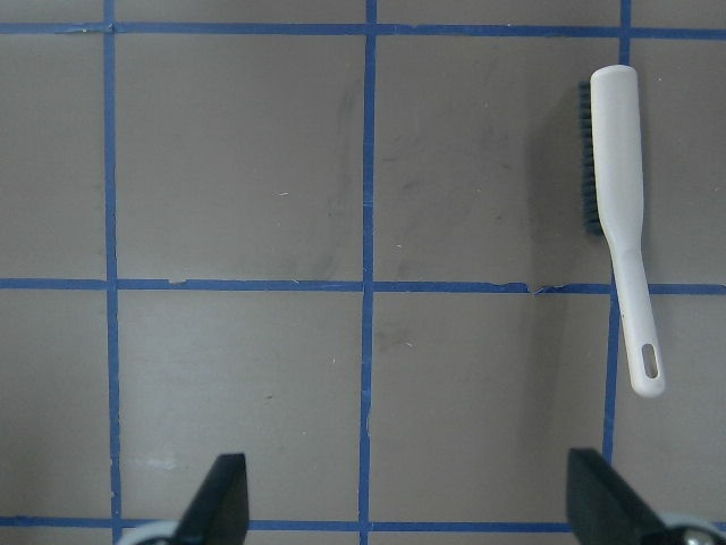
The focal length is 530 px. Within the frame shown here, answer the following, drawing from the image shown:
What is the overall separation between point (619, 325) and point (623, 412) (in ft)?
0.283

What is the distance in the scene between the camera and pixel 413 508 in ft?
1.703

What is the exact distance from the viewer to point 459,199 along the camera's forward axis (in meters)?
0.496

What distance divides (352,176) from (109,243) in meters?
0.239

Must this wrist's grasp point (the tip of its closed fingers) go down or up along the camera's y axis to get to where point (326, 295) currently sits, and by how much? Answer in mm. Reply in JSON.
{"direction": "up", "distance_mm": 37}

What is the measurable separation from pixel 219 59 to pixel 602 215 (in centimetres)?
37.3

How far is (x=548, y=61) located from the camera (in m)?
0.486

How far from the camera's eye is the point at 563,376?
509 mm

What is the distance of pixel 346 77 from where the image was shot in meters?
0.488

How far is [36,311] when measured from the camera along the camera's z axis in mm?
505

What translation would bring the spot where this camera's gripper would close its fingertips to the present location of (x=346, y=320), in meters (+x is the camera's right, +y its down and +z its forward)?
(-0.030, -0.013, 0.345)

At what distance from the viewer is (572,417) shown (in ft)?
1.680

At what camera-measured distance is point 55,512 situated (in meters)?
0.520

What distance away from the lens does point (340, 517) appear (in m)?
0.520

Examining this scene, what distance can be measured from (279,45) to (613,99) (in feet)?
0.975

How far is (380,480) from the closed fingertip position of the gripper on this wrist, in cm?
38.5

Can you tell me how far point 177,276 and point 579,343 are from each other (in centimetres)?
39.0

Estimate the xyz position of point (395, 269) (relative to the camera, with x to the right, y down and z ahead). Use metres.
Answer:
(0.029, -0.005, 0.501)

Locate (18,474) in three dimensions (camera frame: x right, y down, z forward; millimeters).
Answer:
(-342, 197, 517)

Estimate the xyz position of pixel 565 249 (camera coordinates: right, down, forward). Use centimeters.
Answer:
(19.0, -2.4, 49.9)

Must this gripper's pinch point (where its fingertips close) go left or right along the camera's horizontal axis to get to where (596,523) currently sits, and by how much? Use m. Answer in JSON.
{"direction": "right", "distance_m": 0.044}

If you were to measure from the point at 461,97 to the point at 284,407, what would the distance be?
1.111 feet

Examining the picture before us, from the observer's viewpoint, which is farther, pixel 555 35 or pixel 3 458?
pixel 3 458
